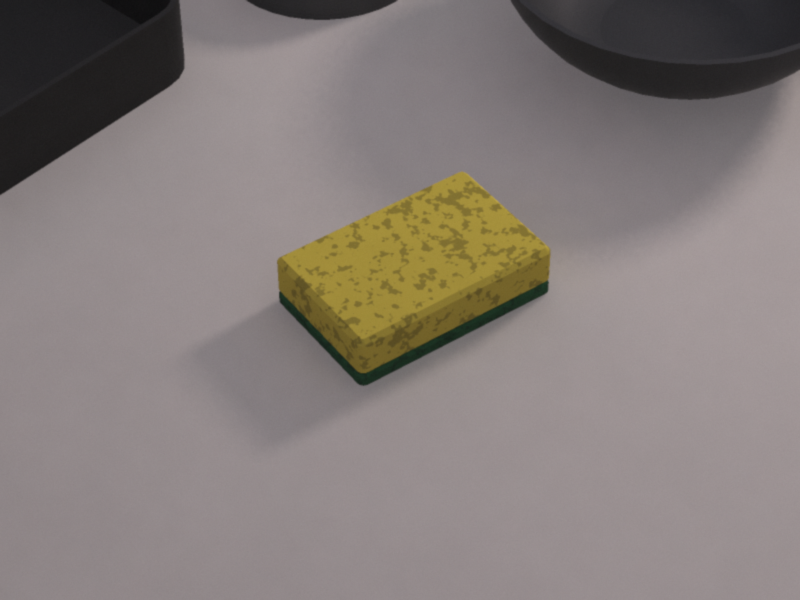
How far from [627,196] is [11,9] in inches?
11.77

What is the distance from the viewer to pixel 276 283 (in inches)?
35.61

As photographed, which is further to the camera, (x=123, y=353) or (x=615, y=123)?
(x=615, y=123)

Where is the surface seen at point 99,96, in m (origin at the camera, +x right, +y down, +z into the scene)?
(-0.128, -0.086, 0.961)

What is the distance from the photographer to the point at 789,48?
928mm

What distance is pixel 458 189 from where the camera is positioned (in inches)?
35.74

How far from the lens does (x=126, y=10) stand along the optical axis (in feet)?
3.357

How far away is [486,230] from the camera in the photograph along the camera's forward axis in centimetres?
89.0

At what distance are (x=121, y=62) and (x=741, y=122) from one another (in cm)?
26.7

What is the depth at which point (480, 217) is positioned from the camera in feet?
2.939

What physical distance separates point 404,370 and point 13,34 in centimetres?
27.1

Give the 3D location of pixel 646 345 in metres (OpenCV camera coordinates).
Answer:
(0.096, 0.018, 0.879)

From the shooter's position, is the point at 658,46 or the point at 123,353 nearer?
the point at 123,353

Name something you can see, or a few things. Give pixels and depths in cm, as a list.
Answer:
- sponge (413, 277): 87.1 cm

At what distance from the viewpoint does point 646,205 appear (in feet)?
3.074

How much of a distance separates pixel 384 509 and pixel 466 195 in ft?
0.489

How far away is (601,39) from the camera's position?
101.0 centimetres

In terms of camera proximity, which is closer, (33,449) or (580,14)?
(33,449)
